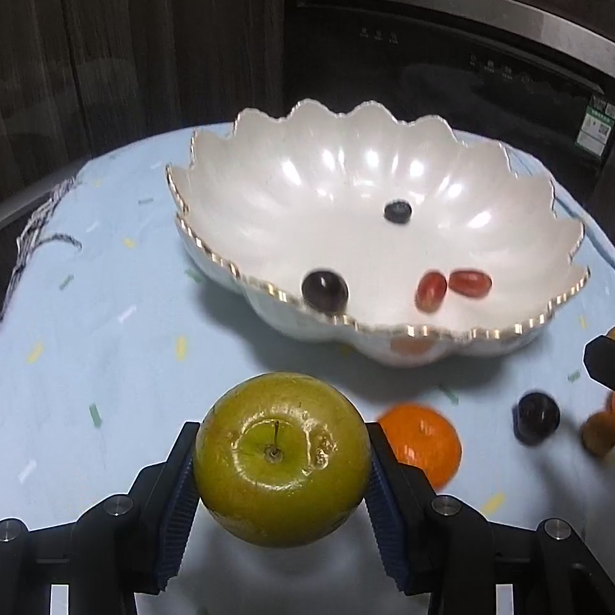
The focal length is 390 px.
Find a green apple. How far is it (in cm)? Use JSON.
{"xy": [283, 446], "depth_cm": 8.7}
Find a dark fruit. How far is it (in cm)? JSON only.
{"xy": [325, 291], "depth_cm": 21.3}
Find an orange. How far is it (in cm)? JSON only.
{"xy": [421, 437], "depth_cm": 15.0}
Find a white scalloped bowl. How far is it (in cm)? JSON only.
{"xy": [280, 199], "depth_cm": 30.3}
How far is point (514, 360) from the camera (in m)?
0.214
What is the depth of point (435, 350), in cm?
15.7
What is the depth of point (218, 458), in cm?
8.7
